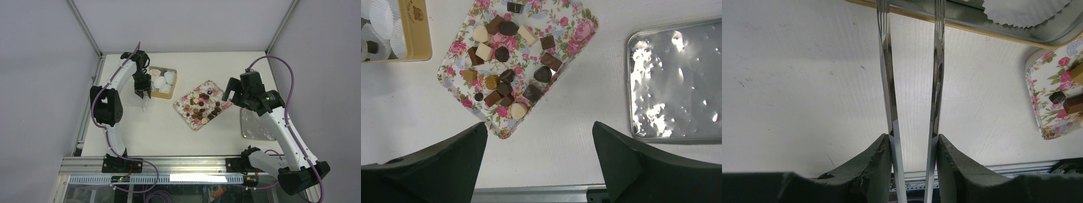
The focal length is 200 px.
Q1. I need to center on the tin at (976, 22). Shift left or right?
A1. Right

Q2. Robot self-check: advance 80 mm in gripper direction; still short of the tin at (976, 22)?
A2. No

